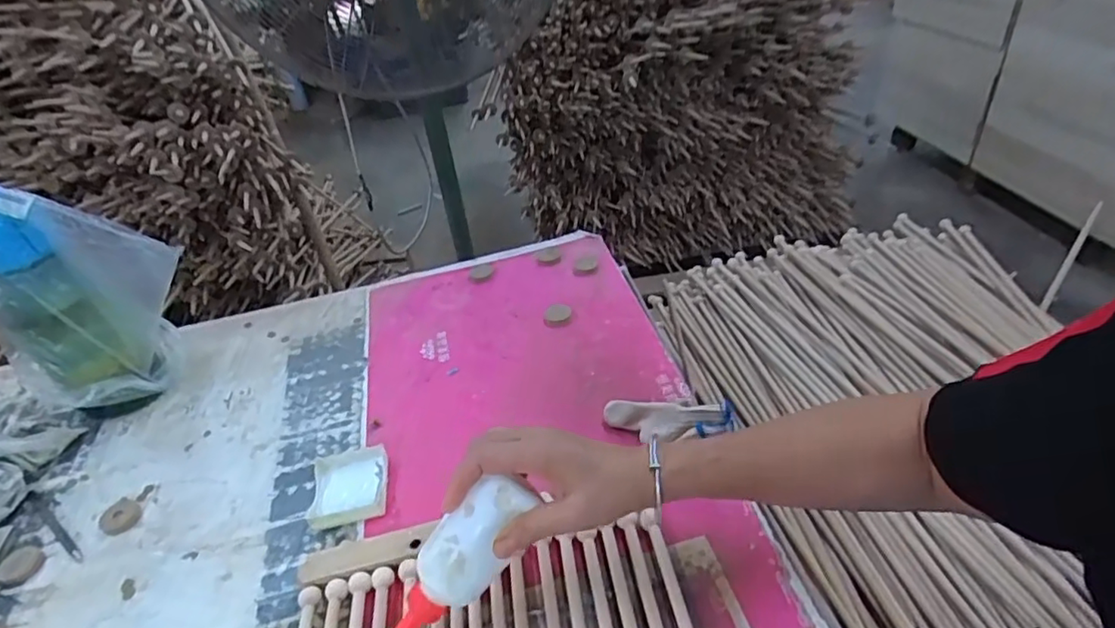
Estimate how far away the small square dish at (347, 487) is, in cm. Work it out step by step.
Endpoints: (347, 451), (347, 524)
Actual size ≈ 7.4 cm
Size in pixels = 524 - 451 = 73 px
Focal length ≈ 600 px
Distance from the camera = focal length * actual size / size in pixels = 600 * 7.4 / 73 = 60.8 cm
